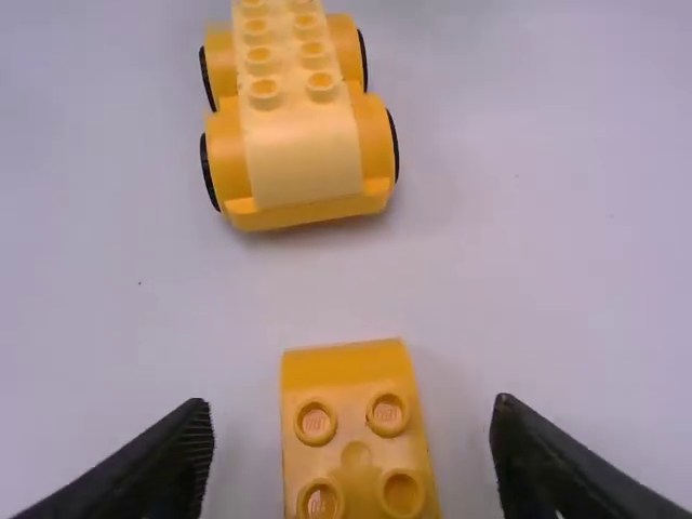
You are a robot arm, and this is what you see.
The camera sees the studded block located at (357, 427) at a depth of 9.0 centimeters.
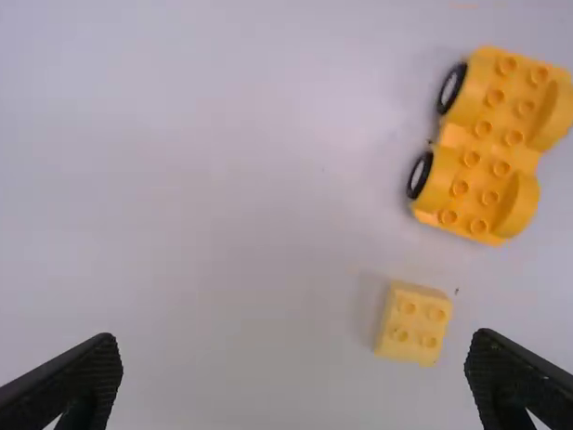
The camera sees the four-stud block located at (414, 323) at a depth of 20.0 centimeters.
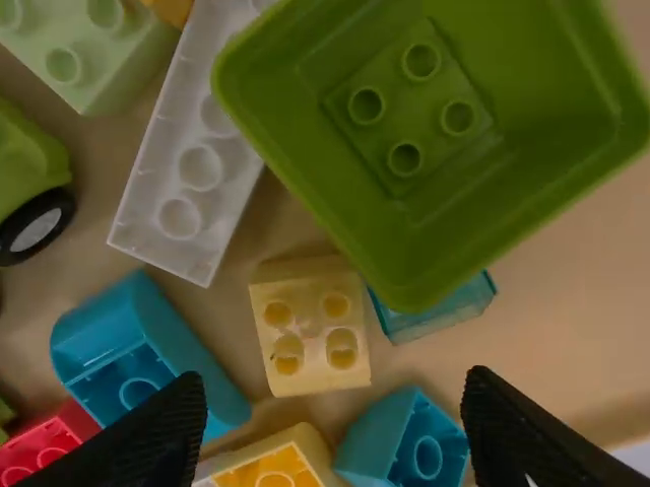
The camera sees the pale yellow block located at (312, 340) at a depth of 12.0 centimeters.
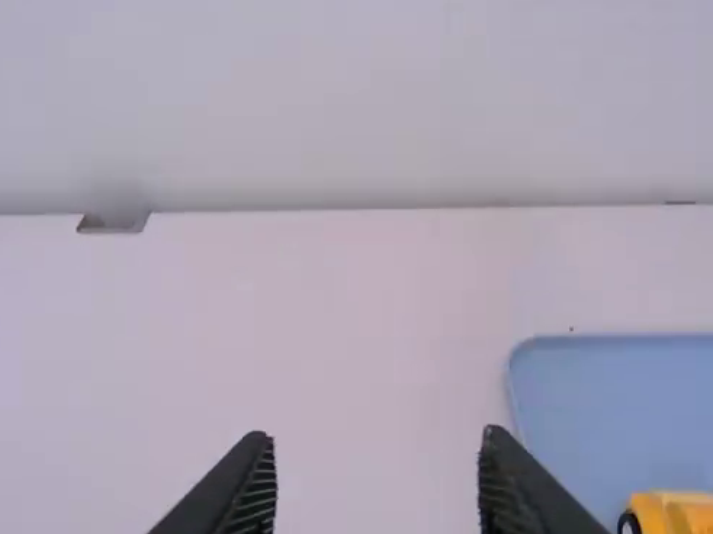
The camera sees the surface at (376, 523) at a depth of 34.1 centimeters.
